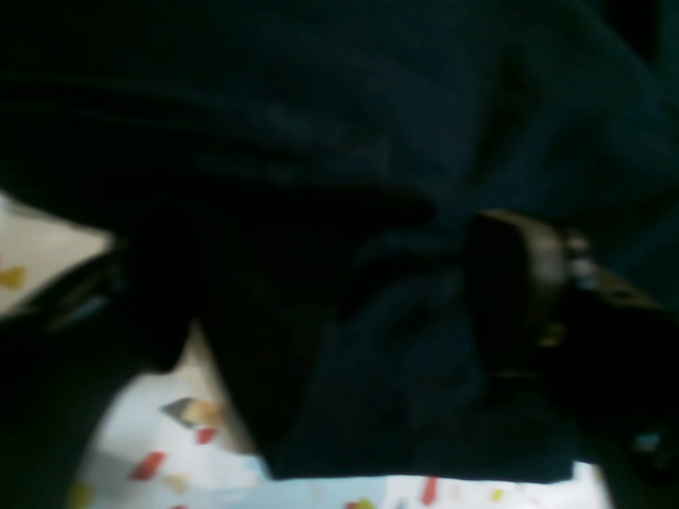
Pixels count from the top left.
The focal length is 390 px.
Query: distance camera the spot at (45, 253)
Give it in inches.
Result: 3.4 in
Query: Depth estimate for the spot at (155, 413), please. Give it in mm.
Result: 104 mm
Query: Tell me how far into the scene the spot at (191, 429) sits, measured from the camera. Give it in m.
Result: 0.107 m
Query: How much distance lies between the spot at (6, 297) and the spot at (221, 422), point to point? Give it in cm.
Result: 5.9 cm
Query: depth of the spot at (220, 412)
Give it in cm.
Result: 9.9 cm
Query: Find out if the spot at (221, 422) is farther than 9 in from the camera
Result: No
